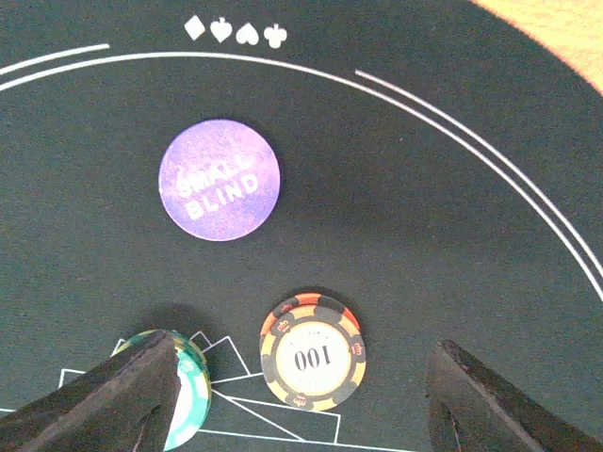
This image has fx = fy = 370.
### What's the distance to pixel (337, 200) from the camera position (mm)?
146 mm

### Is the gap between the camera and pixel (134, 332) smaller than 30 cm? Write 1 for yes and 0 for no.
1

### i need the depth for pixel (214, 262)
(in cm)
14.5 cm

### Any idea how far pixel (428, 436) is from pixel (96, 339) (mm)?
137 mm

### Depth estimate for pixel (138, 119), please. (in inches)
5.7 in

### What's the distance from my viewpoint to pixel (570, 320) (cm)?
14.6 cm

